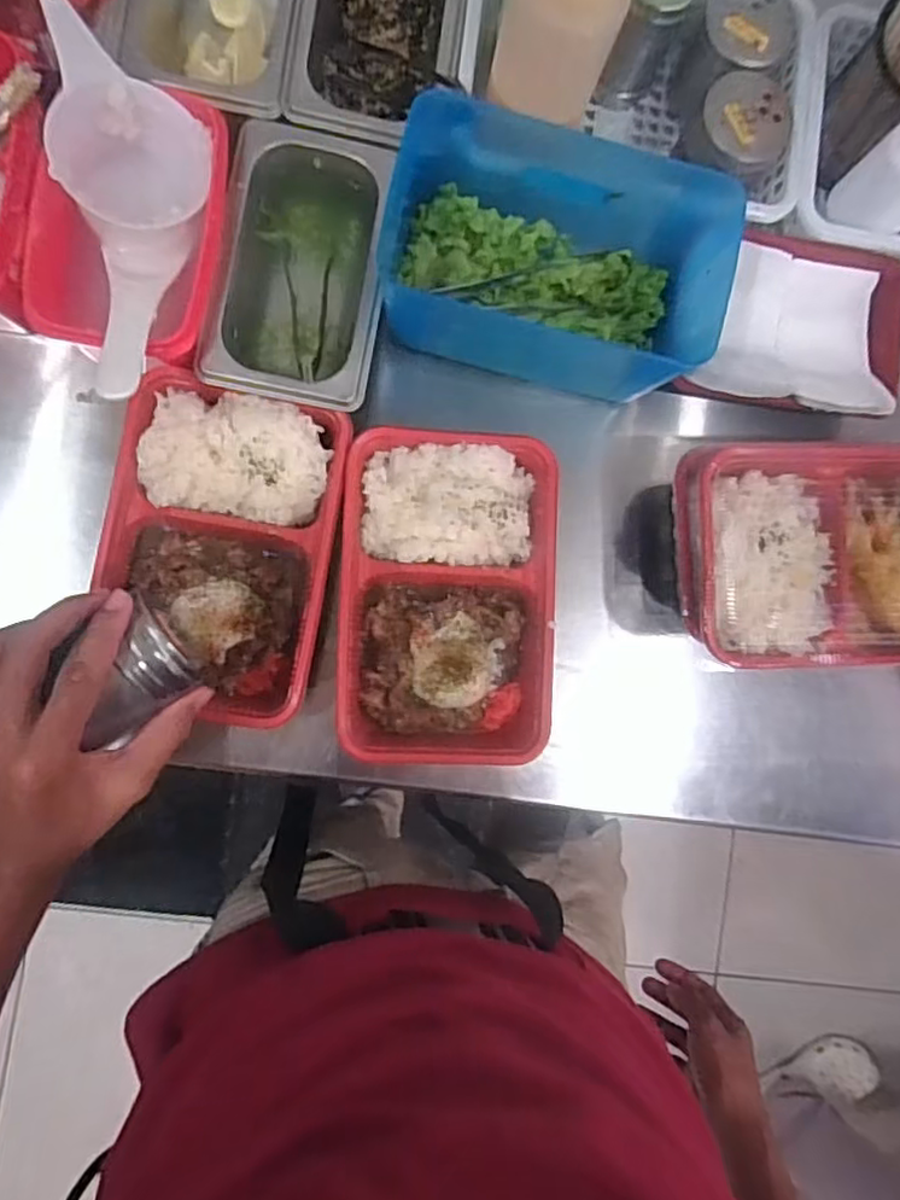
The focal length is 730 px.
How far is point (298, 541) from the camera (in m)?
0.47
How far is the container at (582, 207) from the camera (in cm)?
49.2
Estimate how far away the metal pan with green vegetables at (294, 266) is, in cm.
48.8
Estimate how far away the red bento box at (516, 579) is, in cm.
50.4
